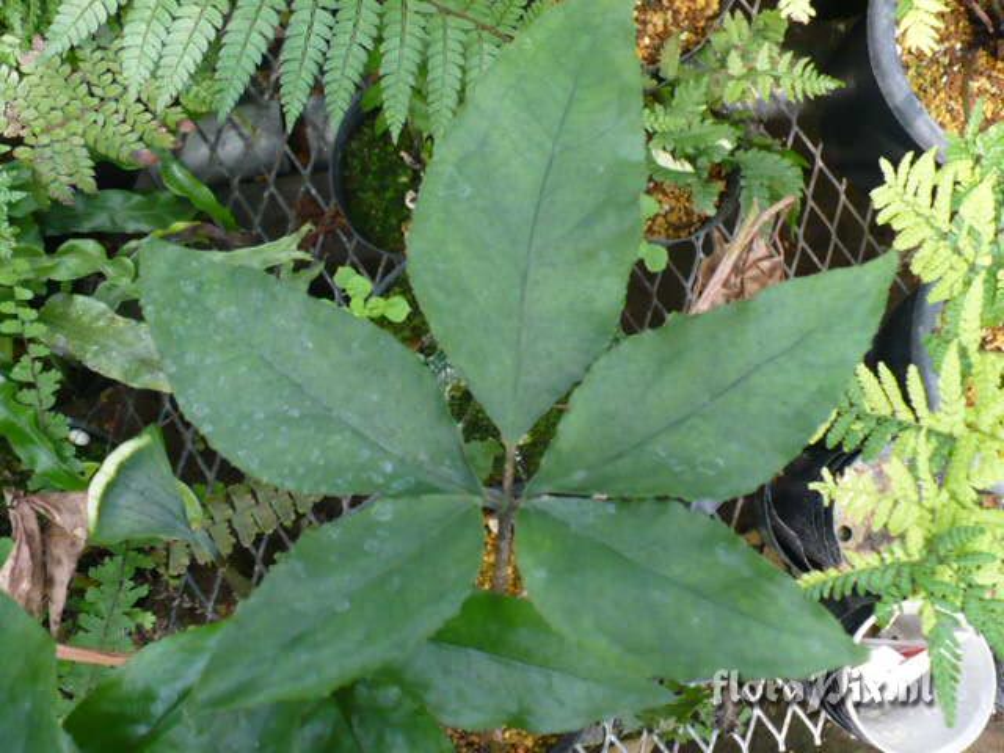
What length does the fern leaflet located at (444,69) have?
5.0 cm
Could you tell me whether the green leaflet located at (719,392) would fit into a gap 2.8 cm wide? Answer yes or no.
no
So how long's the green leaflet located at (719,392)?
11.5 cm
closer one? the fern frond located at (242,520) / the leaf midrib located at (532,242)
the leaf midrib
From this photo, how wide is the fern frond located at (242,520)?
2.7 cm
Which of the green leaflet located at (719,392) and the fern leaflet located at (444,69) is at the greater distance from the camera?
the fern leaflet
